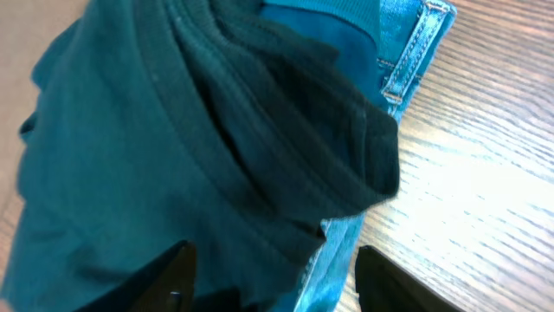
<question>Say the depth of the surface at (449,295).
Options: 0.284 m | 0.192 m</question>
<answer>0.192 m</answer>
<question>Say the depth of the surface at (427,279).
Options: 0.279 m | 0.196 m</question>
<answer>0.196 m</answer>
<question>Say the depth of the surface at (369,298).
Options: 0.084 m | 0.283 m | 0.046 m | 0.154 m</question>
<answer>0.084 m</answer>
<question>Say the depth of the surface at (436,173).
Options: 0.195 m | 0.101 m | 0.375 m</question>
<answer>0.195 m</answer>
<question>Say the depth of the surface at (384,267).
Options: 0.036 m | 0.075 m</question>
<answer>0.075 m</answer>
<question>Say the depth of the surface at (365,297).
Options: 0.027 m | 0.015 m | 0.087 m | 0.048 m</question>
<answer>0.087 m</answer>
